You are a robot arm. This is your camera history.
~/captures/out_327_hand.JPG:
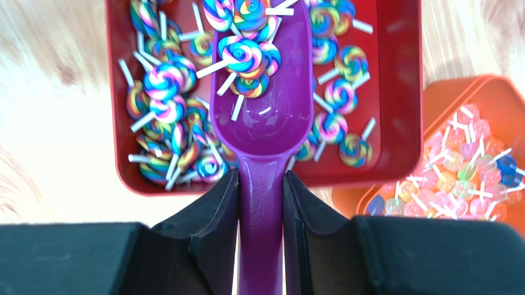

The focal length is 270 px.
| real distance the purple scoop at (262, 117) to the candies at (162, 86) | 10.3 cm |
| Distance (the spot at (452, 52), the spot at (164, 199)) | 33.8 cm |
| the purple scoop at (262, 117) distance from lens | 14.0 cm |
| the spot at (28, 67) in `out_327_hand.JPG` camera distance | 22.6 cm |
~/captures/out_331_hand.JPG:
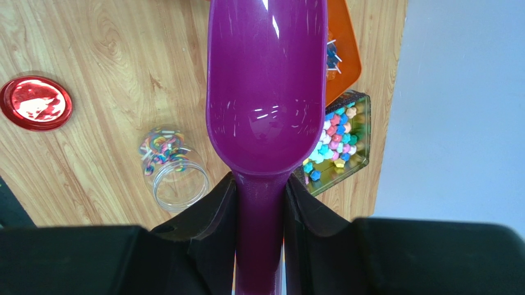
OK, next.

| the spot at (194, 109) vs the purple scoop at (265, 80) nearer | the purple scoop at (265, 80) |
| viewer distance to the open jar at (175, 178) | 31.3 cm |
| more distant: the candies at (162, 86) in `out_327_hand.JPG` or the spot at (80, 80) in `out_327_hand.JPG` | the spot at (80, 80) in `out_327_hand.JPG` |
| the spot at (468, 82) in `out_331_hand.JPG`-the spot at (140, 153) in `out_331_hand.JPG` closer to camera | the spot at (140, 153) in `out_331_hand.JPG` |
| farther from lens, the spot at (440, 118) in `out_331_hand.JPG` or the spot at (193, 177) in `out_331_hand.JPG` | the spot at (440, 118) in `out_331_hand.JPG` |
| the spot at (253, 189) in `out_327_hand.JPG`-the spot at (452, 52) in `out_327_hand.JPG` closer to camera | the spot at (253, 189) in `out_327_hand.JPG` |
